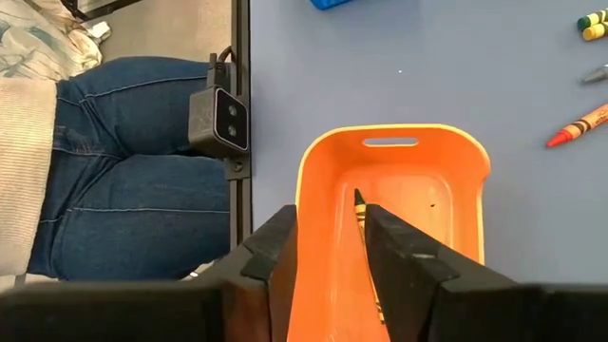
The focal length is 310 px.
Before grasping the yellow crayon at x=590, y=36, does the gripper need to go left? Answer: No
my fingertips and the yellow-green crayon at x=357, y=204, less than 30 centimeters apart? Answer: Yes
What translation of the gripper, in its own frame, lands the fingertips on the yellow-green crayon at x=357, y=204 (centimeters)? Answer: Right 3 centimeters / down 5 centimeters / forward 11 centimeters
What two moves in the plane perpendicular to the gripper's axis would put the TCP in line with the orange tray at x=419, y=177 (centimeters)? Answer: Right 7 centimeters / down 3 centimeters
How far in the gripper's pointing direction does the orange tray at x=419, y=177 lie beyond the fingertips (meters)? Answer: ~0.11 meters
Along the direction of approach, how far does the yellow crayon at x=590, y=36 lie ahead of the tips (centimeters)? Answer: ~13 centimeters
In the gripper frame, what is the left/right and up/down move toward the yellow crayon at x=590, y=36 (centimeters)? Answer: Right 18 centimeters / up 7 centimeters
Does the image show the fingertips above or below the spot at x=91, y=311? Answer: Above
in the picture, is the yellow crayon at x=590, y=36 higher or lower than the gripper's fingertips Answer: Higher
